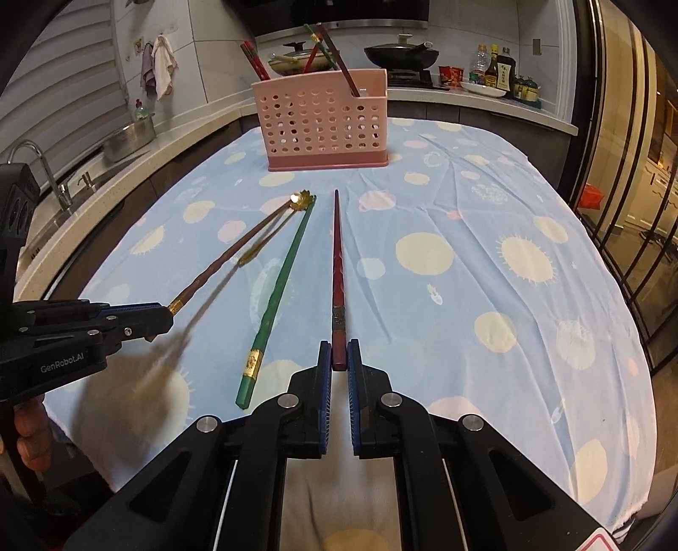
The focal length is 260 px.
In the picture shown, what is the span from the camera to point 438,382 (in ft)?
0.470

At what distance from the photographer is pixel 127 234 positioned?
31.1 centimetres

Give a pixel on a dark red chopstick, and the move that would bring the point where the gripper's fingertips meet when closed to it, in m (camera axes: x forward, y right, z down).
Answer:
(338, 254), offset (0.086, -0.003, -0.062)

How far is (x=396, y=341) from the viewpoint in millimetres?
166

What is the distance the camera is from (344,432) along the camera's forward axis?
0.129 metres

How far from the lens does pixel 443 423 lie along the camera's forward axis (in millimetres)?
71

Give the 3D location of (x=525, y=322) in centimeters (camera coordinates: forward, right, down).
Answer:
(16.1, 13.9, 2.8)

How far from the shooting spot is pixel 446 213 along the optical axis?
0.258 m

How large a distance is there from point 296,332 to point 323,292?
0.128 ft

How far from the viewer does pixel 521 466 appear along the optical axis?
0.043 meters

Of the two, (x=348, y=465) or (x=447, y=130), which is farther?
(x=447, y=130)

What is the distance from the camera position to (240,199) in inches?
12.49

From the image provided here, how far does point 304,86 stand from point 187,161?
0.515 m

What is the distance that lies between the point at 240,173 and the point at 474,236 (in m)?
0.362

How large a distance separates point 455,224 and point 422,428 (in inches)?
8.88

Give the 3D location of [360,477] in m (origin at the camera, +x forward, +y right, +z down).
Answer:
(0.111, 0.011, 0.100)

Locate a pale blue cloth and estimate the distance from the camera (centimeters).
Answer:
(487, 237), 22.9 centimeters

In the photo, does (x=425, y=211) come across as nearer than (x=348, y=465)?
No

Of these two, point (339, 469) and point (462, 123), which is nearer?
point (339, 469)

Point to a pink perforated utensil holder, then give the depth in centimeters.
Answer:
[322, 122], 30.7 centimeters
